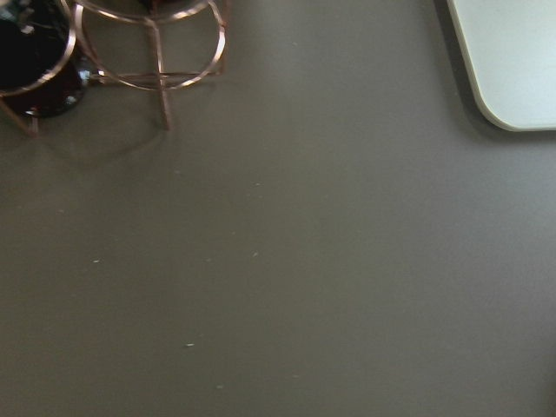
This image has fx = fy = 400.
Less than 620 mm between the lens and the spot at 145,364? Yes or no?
Yes.
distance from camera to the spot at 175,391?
252 mm.
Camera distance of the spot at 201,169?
290 mm.
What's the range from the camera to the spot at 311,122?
319 mm.
